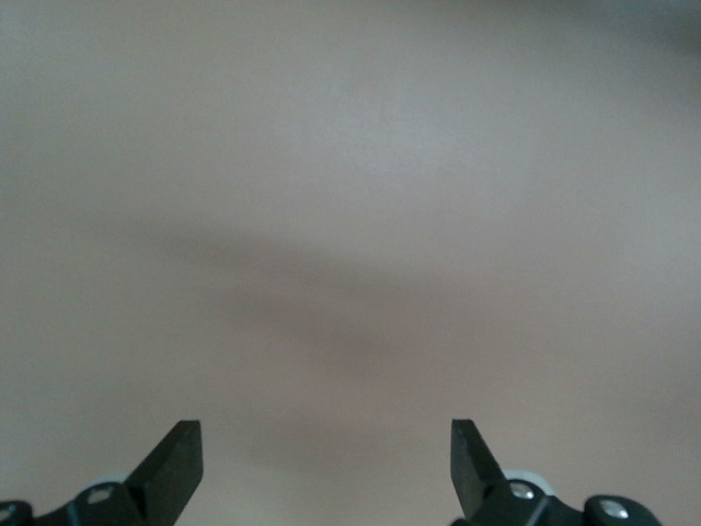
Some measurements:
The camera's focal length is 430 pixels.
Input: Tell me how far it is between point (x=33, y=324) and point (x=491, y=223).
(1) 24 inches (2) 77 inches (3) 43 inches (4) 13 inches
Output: 1
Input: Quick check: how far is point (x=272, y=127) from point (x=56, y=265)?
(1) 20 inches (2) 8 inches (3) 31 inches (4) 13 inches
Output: 4
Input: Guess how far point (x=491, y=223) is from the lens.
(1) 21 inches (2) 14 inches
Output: 1
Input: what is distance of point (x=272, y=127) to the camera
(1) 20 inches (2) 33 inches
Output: 1
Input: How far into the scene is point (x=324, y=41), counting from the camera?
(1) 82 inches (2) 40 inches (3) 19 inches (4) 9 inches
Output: 3
